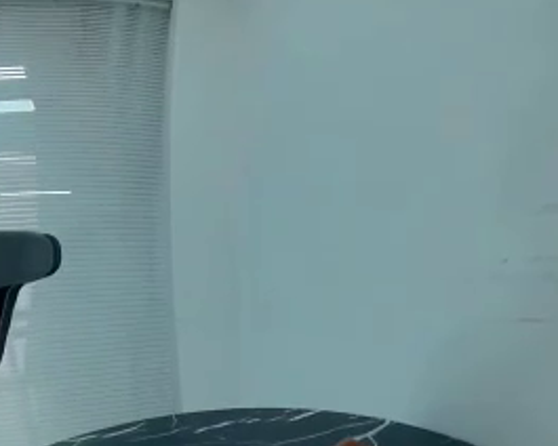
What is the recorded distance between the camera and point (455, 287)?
458 mm

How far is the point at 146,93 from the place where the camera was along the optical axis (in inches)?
52.35

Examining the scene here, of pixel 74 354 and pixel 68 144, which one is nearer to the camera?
pixel 74 354

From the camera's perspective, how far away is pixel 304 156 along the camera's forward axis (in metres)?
0.89

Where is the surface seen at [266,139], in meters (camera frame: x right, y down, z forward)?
(-0.040, -0.273, 1.088)

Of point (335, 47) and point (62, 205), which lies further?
point (62, 205)

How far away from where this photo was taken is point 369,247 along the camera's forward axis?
0.64 meters

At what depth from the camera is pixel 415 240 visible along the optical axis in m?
0.54

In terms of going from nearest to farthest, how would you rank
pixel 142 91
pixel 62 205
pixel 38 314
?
1. pixel 38 314
2. pixel 62 205
3. pixel 142 91

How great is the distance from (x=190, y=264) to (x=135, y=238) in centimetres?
23.3

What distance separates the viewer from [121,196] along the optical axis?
119.6 cm

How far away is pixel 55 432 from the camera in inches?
33.86

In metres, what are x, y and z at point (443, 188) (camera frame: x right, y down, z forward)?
(0.263, -0.068, 0.504)

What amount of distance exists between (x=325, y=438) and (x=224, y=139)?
3.901 feet

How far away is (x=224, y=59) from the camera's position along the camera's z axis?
1.47 metres

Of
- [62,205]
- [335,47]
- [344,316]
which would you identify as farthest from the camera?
[62,205]

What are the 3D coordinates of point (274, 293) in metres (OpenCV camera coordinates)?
(-0.013, 0.213, 0.963)

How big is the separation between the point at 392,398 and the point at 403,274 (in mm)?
242

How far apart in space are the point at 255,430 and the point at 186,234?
89.5 centimetres

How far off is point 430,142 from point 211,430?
2.123ft

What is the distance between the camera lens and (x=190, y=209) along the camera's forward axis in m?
1.28

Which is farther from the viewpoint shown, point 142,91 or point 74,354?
point 142,91

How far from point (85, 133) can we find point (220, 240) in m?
0.69
